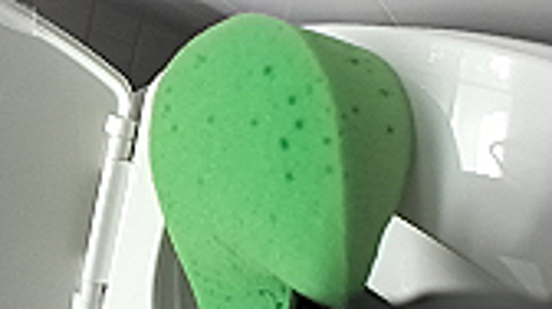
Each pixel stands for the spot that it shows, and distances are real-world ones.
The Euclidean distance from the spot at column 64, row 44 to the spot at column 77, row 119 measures 7 centimeters.
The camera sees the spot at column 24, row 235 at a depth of 28 centimeters.
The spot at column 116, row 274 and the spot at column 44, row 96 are 19 centimeters apart.
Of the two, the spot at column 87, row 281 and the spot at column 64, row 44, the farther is the spot at column 87, row 281.
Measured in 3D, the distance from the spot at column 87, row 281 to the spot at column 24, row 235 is 8 centimeters.
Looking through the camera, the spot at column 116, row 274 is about 30 centimeters away.
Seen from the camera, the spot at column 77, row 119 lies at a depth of 28 centimeters.
